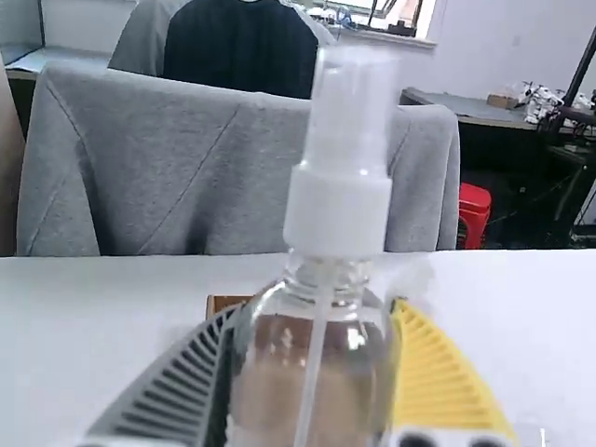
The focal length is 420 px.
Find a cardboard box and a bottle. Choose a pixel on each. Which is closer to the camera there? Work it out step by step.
Cardboard box: pixel (497, 101), depth ~ 206.1 cm
Bottle: pixel (315, 334), depth ~ 9.3 cm
Comparison: 9.3 < 206.1
Closer to the camera: bottle
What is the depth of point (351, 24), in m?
2.099
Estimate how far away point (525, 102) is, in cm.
199.5
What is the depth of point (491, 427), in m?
0.078
